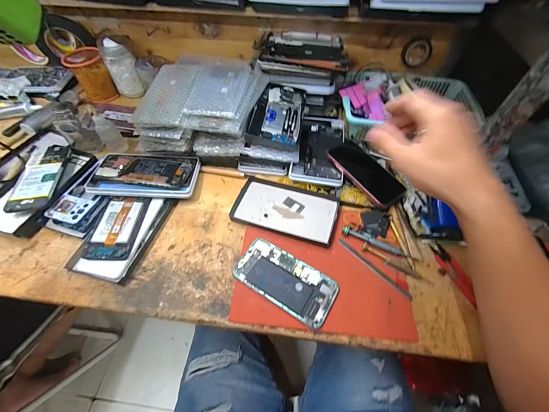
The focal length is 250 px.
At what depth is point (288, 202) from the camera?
0.456 m

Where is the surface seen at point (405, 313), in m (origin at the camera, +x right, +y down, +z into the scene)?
(0.184, 0.151, 0.351)

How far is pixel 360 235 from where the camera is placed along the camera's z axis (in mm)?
412

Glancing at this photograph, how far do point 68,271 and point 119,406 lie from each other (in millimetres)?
765

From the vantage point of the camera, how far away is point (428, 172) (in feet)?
0.789

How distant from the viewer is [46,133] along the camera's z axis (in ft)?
1.861

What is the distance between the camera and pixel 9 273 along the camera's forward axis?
15.21 inches

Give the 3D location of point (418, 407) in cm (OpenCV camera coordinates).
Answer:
(42.1, 58.9, 73.3)

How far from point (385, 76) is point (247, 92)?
0.326 metres

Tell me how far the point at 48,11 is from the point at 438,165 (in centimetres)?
78.8

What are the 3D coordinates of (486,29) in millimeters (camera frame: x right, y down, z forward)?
(395, -329, 466)

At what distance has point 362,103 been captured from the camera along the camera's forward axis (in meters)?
0.505

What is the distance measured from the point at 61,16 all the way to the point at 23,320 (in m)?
0.713

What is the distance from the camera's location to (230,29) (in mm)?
563

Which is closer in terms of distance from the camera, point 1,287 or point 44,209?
point 1,287

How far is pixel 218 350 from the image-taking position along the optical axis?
501 mm

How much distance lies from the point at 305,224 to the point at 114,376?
3.153 ft

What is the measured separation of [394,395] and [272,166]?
18.23 inches

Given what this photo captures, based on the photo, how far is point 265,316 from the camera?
1.148 feet

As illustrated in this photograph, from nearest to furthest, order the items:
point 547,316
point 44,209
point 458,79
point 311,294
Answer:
1. point 547,316
2. point 311,294
3. point 44,209
4. point 458,79

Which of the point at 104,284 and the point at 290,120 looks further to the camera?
the point at 290,120

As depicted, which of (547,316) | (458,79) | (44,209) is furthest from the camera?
(458,79)

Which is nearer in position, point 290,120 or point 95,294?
point 95,294
